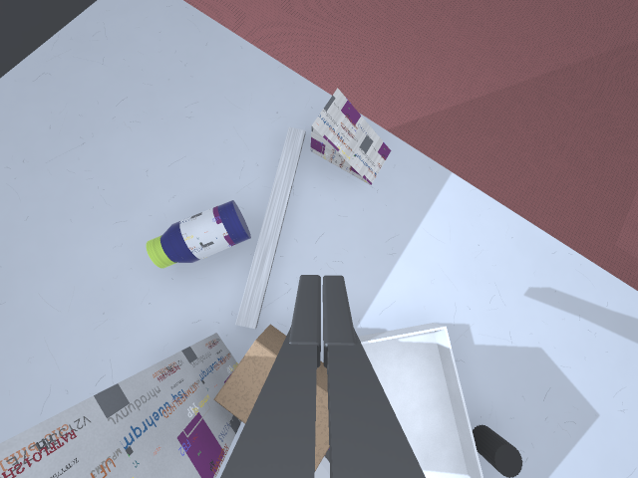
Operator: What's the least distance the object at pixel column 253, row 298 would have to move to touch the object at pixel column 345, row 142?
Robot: 0.01 m
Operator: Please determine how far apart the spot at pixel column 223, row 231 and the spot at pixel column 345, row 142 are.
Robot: 0.16 m
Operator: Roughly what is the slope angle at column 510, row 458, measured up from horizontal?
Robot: 0°
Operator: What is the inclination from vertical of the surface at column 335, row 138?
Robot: 61°
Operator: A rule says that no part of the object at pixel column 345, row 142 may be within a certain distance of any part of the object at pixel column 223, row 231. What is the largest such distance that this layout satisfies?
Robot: 0.11 m
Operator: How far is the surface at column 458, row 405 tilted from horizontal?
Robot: 90°
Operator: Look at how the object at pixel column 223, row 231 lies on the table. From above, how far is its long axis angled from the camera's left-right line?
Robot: 25°
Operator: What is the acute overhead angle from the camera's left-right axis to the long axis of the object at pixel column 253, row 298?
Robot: 78°
